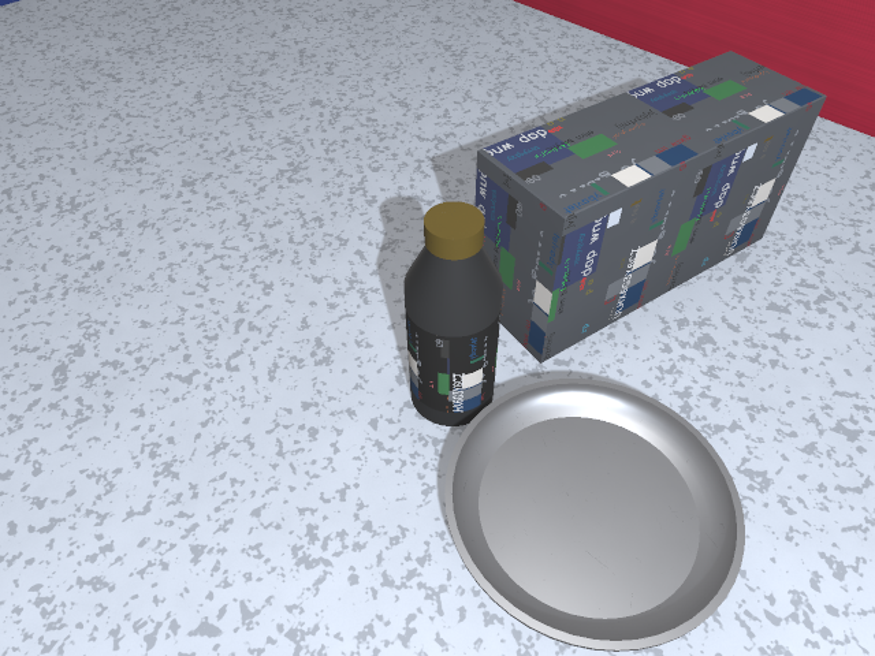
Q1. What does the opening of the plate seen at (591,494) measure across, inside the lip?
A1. 6 in

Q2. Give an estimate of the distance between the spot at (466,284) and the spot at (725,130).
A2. 8 in

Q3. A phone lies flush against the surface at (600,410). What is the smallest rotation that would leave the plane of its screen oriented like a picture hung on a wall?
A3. 64°

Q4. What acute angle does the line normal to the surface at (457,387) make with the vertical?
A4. 90°

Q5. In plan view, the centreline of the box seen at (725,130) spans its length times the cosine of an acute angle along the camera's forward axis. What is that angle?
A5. 57°

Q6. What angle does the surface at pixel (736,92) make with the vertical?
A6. 90°

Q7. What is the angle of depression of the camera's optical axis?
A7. 48°

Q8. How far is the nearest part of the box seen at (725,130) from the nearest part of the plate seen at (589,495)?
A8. 1 in

